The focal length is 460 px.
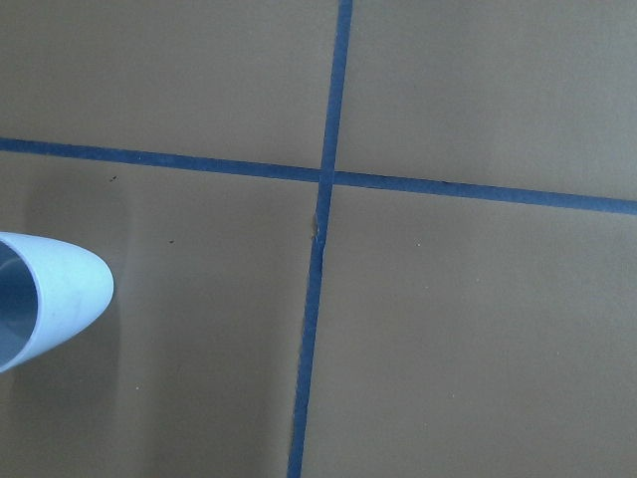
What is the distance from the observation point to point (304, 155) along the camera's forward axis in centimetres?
34.2

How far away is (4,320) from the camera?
0.997ft

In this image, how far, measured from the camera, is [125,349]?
345 mm

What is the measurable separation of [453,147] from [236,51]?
0.177 metres

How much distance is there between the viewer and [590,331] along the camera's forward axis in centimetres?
33.6

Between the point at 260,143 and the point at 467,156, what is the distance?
15.3 cm

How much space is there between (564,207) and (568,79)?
95 millimetres

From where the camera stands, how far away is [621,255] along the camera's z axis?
33.6 cm

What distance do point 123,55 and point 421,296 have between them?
0.941 ft

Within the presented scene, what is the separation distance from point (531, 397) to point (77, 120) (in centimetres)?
39.6

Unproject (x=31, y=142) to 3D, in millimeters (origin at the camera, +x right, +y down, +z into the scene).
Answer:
(-218, -72, 347)

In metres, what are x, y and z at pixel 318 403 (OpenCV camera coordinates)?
(-0.001, 0.123, 0.340)

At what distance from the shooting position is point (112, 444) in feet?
1.128

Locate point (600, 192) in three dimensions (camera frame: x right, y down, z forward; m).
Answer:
(0.206, -0.033, 0.336)

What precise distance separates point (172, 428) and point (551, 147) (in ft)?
1.145

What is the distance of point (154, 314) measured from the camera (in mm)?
344

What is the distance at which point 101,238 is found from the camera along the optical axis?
1.135 ft

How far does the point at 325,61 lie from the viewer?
34.3 centimetres
